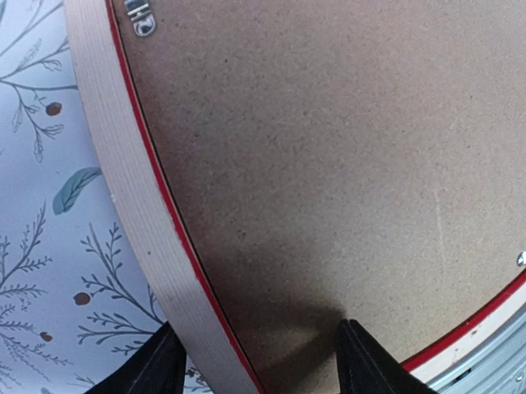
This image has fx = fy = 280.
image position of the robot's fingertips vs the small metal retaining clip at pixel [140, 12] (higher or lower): lower
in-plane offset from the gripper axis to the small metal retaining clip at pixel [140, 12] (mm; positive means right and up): (-43, 111)
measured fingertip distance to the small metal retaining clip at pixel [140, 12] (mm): 124
